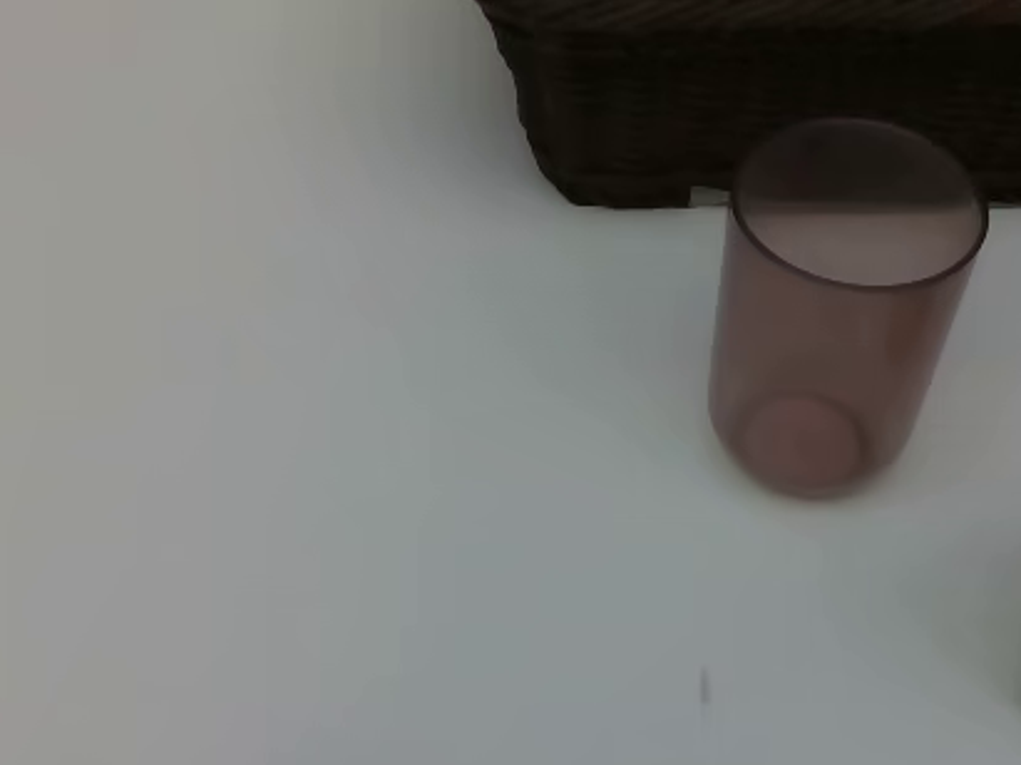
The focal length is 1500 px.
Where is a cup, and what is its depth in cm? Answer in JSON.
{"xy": [845, 306], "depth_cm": 38.2}
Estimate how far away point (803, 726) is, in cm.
41.5
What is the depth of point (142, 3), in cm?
58.4
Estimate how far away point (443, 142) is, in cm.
54.8
